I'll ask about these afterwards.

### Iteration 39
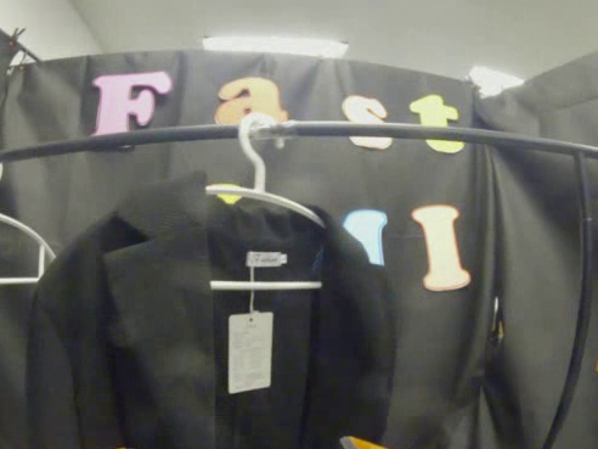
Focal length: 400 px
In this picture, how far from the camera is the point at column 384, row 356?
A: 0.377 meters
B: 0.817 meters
A
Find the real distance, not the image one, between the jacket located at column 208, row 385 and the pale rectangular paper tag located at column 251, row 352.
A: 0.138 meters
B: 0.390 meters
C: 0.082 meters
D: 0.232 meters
A
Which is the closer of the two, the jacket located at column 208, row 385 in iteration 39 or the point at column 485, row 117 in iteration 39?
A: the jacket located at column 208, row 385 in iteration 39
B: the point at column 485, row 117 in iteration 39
A
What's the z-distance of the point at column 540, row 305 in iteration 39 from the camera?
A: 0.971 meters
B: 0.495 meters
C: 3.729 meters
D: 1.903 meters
A

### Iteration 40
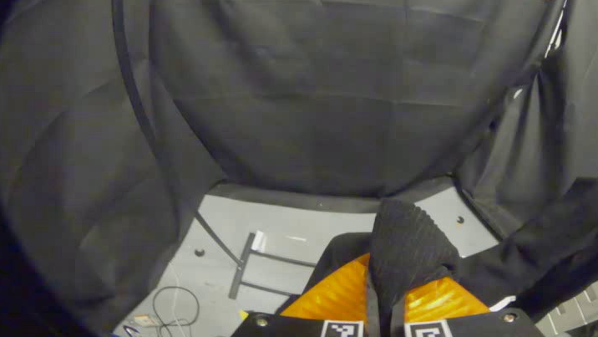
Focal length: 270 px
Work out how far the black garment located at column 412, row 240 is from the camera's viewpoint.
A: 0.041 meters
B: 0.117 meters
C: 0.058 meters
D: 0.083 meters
B
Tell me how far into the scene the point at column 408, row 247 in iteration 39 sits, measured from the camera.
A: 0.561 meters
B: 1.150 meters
B

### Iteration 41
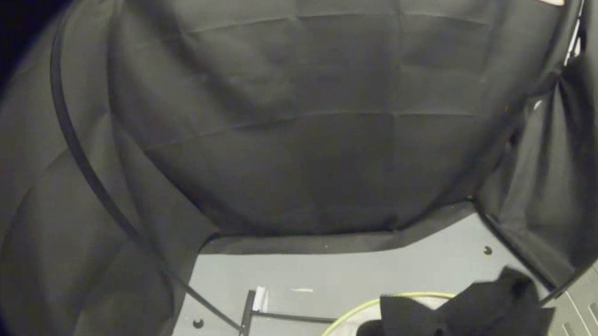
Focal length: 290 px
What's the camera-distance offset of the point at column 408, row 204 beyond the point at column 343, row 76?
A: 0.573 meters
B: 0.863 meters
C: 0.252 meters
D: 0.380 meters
C
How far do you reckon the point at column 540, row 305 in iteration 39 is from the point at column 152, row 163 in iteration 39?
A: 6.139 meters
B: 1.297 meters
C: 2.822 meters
B

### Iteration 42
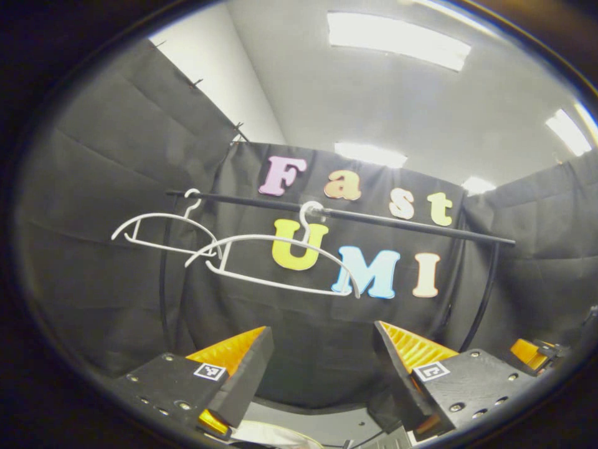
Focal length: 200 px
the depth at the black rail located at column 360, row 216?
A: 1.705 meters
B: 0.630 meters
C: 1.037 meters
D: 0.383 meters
D
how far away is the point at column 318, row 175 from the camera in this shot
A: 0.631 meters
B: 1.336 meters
B
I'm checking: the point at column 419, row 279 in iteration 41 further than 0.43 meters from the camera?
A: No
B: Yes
B
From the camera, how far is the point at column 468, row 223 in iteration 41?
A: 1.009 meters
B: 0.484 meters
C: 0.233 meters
A
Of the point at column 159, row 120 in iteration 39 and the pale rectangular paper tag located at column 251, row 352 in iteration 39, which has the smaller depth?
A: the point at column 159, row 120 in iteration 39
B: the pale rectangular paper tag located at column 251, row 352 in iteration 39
B
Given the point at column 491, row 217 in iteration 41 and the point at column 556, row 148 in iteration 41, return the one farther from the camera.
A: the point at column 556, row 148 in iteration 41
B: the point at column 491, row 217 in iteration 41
B
